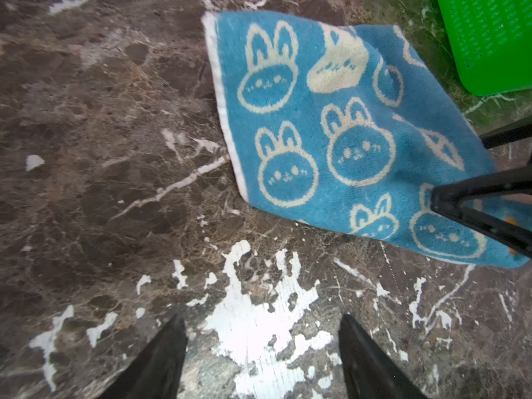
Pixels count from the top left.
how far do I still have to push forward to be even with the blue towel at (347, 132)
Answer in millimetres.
About 122mm.
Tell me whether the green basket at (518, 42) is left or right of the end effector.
right
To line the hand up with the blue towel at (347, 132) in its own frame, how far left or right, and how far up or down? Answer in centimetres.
You'd move 7.3cm to the right and 5.1cm up.
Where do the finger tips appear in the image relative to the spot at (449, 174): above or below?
The finger tips appear below the spot at (449, 174) in the image.
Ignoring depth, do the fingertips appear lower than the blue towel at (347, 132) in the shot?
Yes.
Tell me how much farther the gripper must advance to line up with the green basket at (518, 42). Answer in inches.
Roughly 8.6in ahead of the tips.
